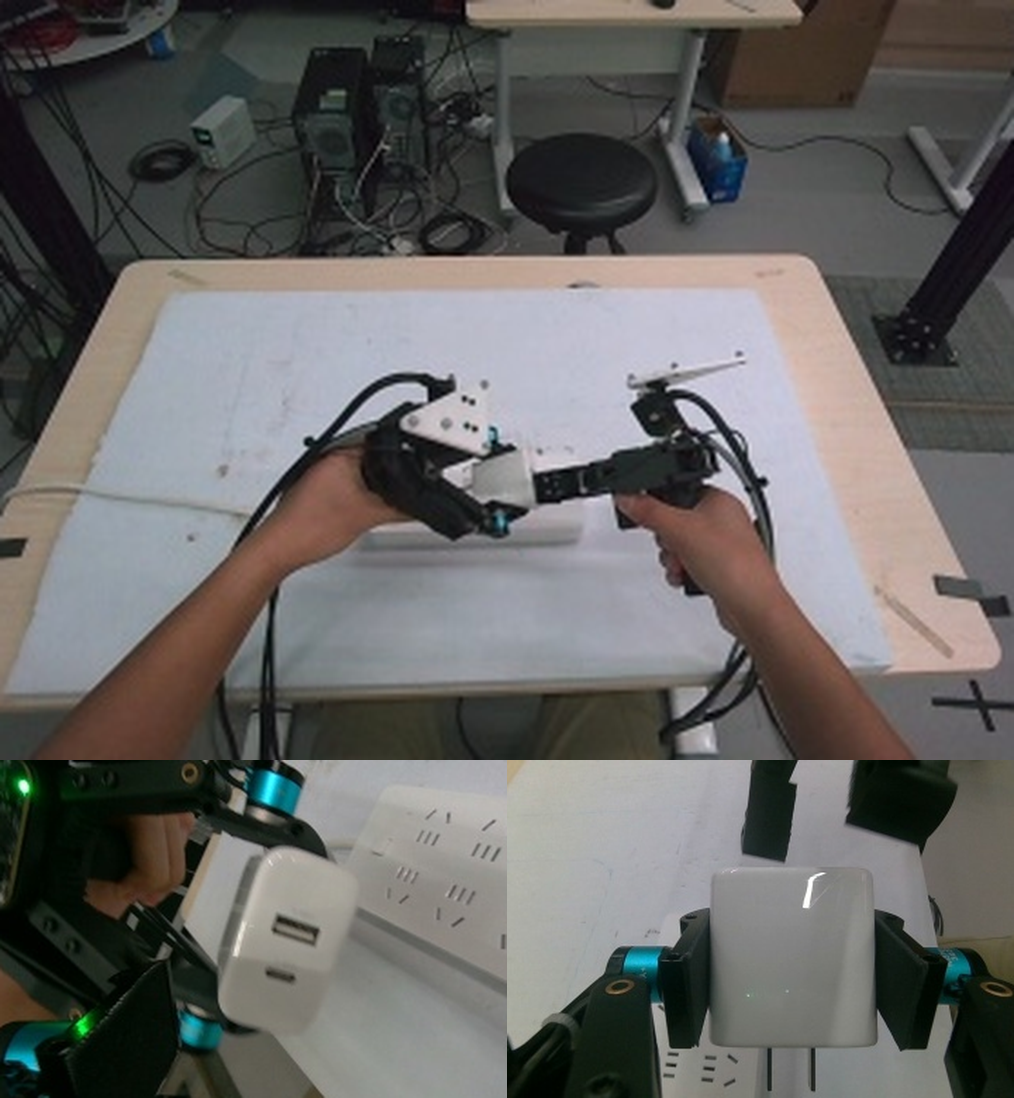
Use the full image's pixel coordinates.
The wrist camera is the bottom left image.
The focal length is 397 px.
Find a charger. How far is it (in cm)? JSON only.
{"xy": [285, 942], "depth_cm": 10.2}
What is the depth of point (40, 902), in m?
0.131
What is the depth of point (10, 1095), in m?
0.060
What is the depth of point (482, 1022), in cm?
21.8
